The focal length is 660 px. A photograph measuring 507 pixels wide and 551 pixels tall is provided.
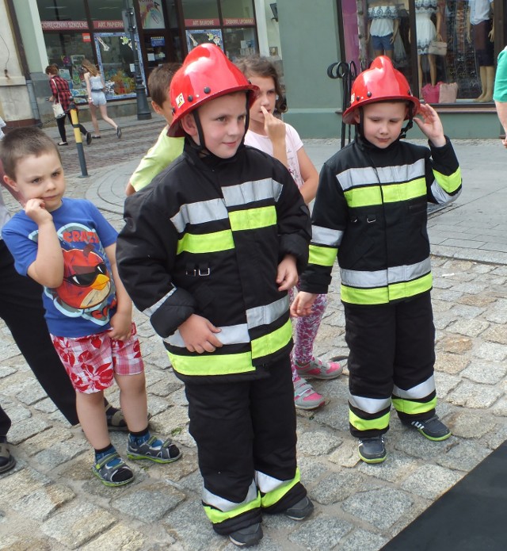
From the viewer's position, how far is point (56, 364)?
330cm

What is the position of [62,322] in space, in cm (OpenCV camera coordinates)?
(-81, 20, 278)

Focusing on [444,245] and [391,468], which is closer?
[391,468]

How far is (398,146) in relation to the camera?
2766mm

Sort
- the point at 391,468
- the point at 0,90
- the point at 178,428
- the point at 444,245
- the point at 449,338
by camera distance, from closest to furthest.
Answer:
1. the point at 391,468
2. the point at 178,428
3. the point at 449,338
4. the point at 444,245
5. the point at 0,90

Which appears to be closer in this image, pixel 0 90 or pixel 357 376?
pixel 357 376

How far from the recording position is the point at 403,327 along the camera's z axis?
9.37ft

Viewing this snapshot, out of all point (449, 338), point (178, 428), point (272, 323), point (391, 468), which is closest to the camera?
point (272, 323)

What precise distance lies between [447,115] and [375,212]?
7.90 metres

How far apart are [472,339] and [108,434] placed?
215cm

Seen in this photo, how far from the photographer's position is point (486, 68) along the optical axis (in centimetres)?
969

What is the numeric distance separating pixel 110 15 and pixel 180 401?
21.2 m

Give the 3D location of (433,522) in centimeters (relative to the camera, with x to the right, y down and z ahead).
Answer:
(67, 91, 243)

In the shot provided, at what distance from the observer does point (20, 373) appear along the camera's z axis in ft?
14.0

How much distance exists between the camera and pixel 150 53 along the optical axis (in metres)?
24.4

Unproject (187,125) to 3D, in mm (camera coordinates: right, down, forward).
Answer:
(-229, -518, 2277)

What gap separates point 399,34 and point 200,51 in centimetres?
913

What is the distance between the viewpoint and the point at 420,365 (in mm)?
2920

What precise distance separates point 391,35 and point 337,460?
9.13 metres

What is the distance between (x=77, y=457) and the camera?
10.5ft

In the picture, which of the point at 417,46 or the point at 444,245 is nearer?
the point at 444,245

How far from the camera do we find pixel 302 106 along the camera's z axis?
11.8m

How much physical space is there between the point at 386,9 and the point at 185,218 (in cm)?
946
